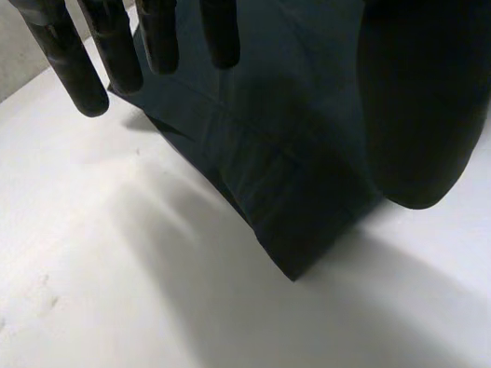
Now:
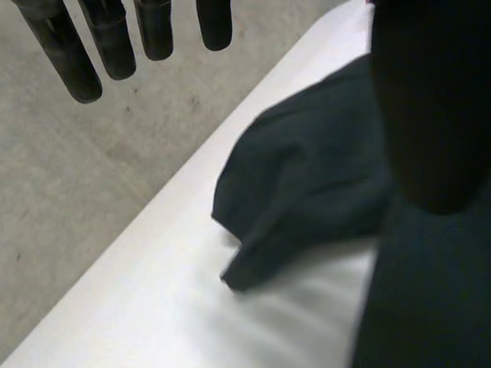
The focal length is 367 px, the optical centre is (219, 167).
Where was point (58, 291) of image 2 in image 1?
[8, 87]
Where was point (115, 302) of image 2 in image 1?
[58, 90]
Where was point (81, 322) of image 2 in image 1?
[27, 106]
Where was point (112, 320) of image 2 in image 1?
[53, 101]
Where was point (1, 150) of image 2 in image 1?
out of view
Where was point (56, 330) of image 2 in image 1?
[4, 113]
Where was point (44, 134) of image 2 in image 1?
out of view
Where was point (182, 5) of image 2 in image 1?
out of view
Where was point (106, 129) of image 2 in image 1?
out of view
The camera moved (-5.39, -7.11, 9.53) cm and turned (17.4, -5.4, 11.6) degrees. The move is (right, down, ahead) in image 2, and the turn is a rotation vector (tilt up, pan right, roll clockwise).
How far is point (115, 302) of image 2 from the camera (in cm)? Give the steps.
Same point in image 1: (58, 90)
Lens distortion: small
Corrected for the turn = (58, 90) rotated by (-17.4, 5.4, -11.6) degrees = (98, 232)
Shift in y = 232 - 302 = -70 px
Pixels from centre = 232 - 167 = 65 px
Depth = (focal length · move down - pixels from centre · move ahead) / shift = (367 · (-7.11) - 65 · 9.53) / (-70) = (-2609.37 - 619.45) / (-70) = -3228.82 / (-70) = 46.1 cm
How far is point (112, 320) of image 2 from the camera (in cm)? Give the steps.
Same point in image 1: (53, 101)
Lens distortion: small
Corrected for the turn = (53, 101) rotated by (-17.4, 5.4, -11.6) degrees = (94, 243)
Shift in y = 243 - 320 = -77 px
Pixels from centre = 243 - 167 = 76 px
Depth = (focal length · move down - pixels from centre · move ahead) / shift = (367 · (-7.11) - 76 · 9.53) / (-77) = (-2609.37 - 724.28) / (-77) = -3333.65 / (-77) = 43.3 cm
